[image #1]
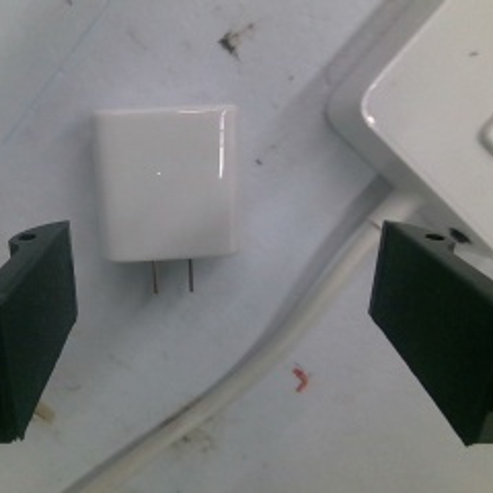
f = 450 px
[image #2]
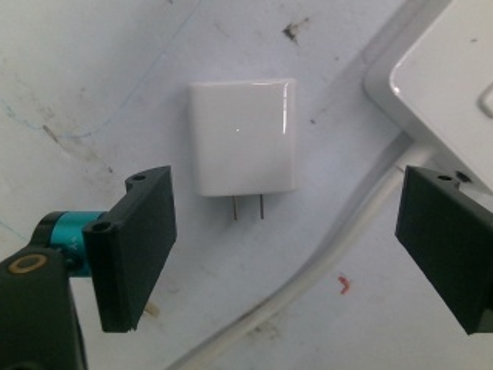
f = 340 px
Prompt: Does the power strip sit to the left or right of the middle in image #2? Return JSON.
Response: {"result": "right"}

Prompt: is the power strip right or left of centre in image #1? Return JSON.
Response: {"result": "right"}

